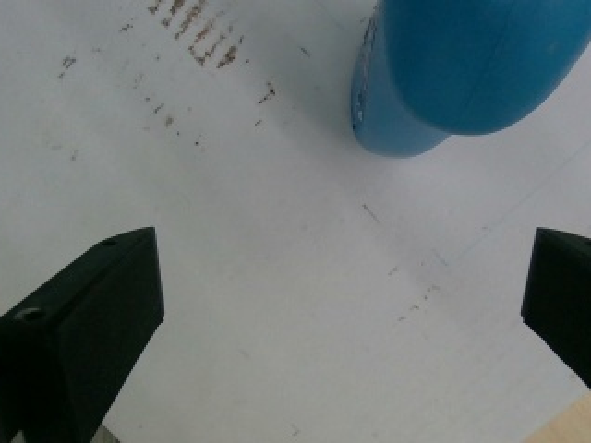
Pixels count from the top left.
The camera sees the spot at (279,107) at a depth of 25 centimeters.
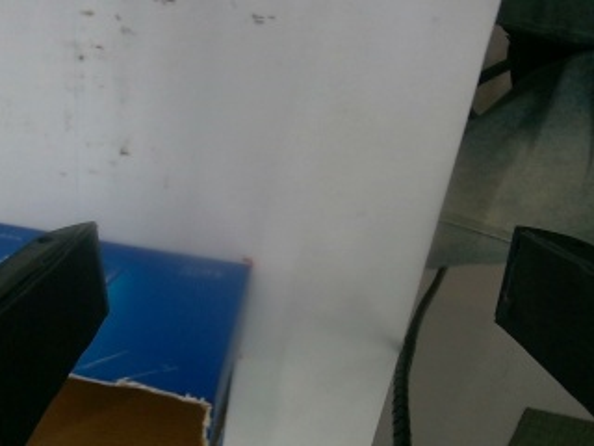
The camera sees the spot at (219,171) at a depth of 32 centimeters.
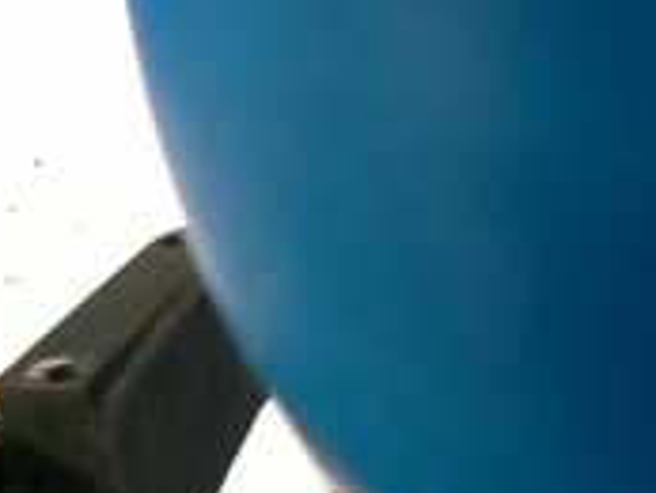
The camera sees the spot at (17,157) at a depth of 27 centimeters.
